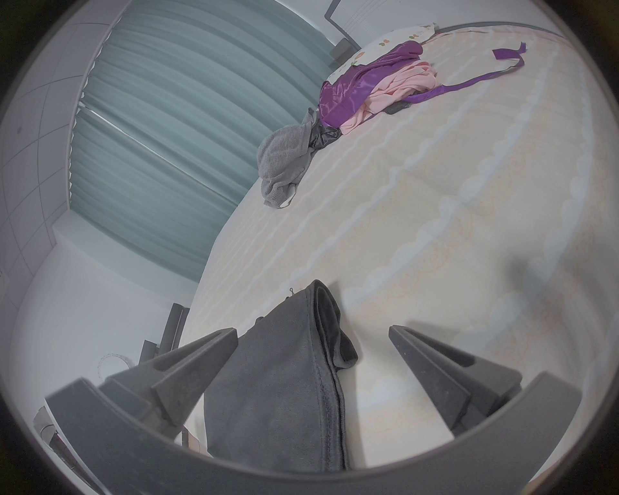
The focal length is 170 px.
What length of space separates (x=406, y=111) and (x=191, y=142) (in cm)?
169.4

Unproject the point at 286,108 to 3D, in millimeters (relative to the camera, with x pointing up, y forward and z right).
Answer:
(1146, 1124, -187)

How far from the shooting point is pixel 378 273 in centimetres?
13.3

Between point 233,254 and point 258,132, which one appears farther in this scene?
point 258,132

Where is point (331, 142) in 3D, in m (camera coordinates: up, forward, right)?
(0.257, 0.365, 0.055)

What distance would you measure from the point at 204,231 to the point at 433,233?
6.984 ft

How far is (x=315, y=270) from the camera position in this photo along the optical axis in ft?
0.641

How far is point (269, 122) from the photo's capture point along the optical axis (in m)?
1.182

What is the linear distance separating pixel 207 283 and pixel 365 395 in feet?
2.733

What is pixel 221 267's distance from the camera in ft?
2.067

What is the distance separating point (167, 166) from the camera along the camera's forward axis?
1.220 metres

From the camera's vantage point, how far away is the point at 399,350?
0.077 meters

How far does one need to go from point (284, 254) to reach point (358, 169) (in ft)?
0.562

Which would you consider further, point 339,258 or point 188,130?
point 188,130

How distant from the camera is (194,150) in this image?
47.23 inches

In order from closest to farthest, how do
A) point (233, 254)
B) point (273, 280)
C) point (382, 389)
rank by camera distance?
point (382, 389)
point (273, 280)
point (233, 254)

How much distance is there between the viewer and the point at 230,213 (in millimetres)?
1692

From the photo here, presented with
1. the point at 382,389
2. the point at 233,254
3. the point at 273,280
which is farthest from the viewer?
the point at 233,254

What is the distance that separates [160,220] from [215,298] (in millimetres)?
1861

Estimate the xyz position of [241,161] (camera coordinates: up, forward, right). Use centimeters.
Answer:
(78.9, 136.5, -62.1)

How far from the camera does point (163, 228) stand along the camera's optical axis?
162.1 cm

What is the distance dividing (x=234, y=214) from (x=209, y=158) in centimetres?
67.3
